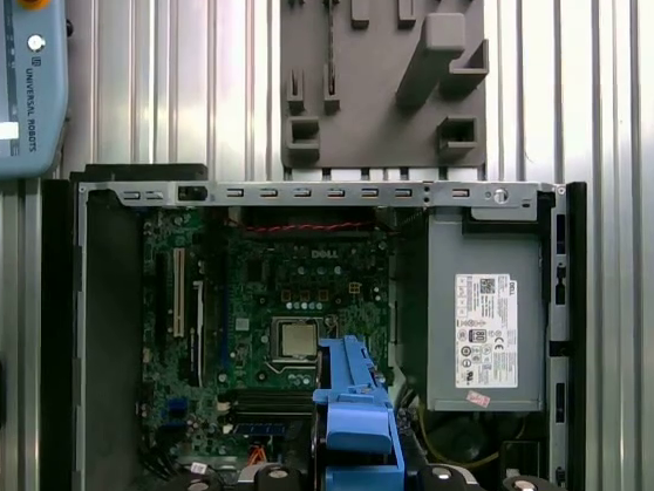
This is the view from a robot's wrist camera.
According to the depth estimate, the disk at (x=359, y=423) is 0.12 meters from the camera.
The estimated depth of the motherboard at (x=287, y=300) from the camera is 0.45 meters.
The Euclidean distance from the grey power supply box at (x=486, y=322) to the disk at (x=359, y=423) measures 0.22 meters.
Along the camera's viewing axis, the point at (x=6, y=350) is 0.47 meters out.
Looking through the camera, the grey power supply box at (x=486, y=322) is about 0.31 meters away.
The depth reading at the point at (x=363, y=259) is 0.46 meters.
